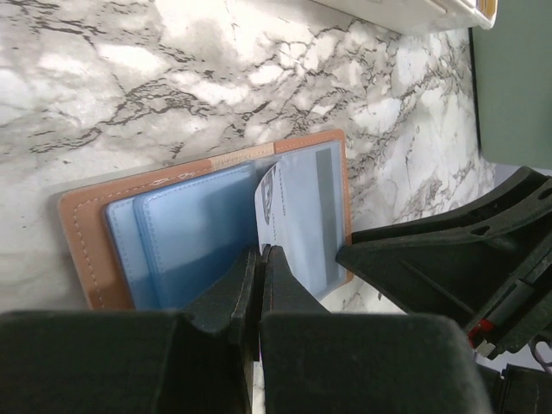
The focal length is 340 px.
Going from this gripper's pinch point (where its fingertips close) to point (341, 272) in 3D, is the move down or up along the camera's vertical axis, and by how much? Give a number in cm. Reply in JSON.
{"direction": "down", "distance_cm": 2.1}

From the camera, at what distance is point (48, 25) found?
0.325 ft

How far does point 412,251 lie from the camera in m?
0.192

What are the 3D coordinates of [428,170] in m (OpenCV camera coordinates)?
(0.153, -0.042, 0.345)

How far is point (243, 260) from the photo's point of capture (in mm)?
123

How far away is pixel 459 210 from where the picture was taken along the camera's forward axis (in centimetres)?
21.3

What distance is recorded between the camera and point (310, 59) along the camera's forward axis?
0.621 feet

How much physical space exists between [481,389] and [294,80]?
0.573 feet

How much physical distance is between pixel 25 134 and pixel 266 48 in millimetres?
111

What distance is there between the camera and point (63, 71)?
103 mm

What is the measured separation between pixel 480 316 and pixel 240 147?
150 millimetres

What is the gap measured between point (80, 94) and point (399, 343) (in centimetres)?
11.8

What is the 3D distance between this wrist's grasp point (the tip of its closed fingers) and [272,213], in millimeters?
20

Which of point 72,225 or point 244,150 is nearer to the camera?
point 72,225

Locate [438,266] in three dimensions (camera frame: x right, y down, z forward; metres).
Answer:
(0.089, 0.031, 0.187)

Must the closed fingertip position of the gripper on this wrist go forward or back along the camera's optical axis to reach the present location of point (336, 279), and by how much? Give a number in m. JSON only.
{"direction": "forward", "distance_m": 0.068}

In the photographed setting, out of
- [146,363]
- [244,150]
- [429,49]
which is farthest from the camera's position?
[429,49]

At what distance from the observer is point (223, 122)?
15.0cm

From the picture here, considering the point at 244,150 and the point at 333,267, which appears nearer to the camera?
the point at 244,150

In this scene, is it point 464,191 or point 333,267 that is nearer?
point 333,267

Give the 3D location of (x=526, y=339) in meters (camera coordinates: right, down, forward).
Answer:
(0.125, 0.065, 0.168)

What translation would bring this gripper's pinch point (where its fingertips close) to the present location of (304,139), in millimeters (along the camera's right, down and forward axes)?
(20, -58, 36)

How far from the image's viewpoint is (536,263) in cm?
15.8

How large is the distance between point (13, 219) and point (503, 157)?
1.795 ft

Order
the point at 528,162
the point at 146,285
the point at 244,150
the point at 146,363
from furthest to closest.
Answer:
the point at 528,162 > the point at 244,150 > the point at 146,285 > the point at 146,363

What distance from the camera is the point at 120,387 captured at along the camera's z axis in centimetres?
3.0

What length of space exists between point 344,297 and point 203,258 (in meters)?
0.141
